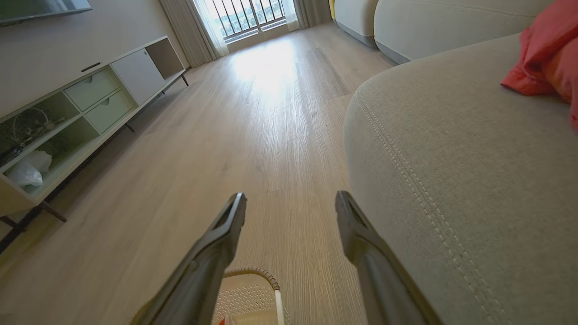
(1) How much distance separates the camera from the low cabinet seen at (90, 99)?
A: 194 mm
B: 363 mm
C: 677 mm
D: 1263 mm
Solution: D
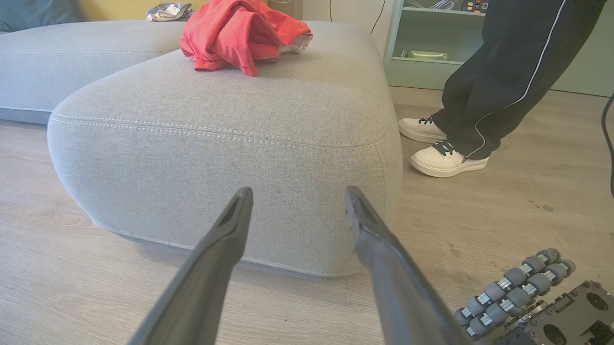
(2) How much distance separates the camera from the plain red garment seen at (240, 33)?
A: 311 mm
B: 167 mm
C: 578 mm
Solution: A
